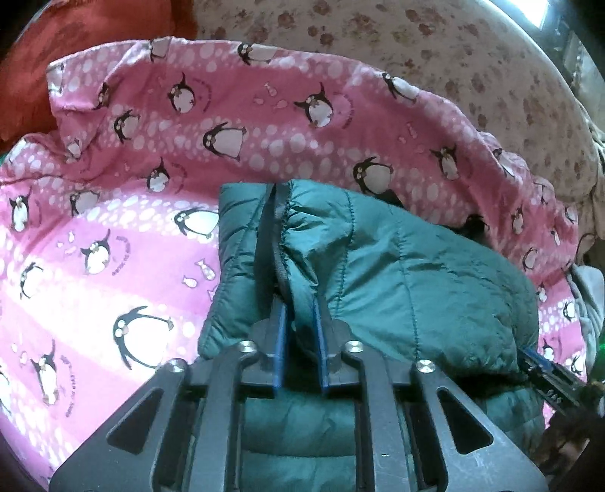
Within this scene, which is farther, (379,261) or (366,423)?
(379,261)

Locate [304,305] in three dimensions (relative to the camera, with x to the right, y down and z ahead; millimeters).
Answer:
(2, 27, 106)

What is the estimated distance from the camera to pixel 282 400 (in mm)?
117

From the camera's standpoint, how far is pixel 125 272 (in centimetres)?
16.9

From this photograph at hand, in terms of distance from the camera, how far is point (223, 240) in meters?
0.181

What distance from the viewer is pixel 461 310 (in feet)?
0.446

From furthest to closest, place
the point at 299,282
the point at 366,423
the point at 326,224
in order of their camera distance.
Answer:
the point at 326,224 > the point at 299,282 > the point at 366,423

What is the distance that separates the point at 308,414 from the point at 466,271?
0.578ft

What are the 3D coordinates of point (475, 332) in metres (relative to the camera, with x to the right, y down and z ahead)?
(0.124, 0.059, 0.122)

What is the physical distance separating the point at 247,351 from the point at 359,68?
0.307m

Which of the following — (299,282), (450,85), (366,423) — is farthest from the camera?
(450,85)

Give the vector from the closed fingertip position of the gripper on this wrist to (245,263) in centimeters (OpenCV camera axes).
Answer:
(-3.5, -2.5, 2.0)

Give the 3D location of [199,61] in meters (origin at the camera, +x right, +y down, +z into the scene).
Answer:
(-0.121, -0.226, 0.195)

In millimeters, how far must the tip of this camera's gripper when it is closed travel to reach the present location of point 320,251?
36

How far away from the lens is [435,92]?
23.2 cm

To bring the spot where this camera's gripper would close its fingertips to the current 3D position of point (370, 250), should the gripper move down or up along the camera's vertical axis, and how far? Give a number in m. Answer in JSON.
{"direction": "up", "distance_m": 0.033}

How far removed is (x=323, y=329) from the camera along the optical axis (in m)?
0.085

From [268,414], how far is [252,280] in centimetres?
8.4

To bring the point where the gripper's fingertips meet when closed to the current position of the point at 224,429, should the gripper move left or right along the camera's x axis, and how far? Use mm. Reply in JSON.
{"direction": "left", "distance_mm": 18}

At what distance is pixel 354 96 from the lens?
0.231 m

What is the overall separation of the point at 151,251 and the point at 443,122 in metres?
0.355

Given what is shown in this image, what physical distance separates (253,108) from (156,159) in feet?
0.493

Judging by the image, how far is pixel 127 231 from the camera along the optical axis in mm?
201

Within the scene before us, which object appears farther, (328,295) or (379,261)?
(379,261)

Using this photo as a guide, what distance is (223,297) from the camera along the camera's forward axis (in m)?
0.138

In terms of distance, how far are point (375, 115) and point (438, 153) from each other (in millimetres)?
100

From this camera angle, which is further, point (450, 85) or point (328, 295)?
point (450, 85)
